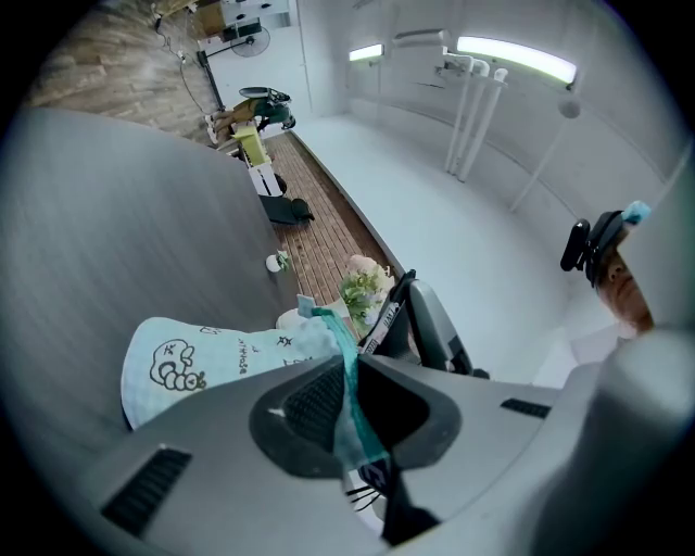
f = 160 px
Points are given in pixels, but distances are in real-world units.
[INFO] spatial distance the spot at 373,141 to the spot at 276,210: 207 cm
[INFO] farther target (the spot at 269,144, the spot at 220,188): the spot at 269,144
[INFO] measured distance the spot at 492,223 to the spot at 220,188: 194 cm
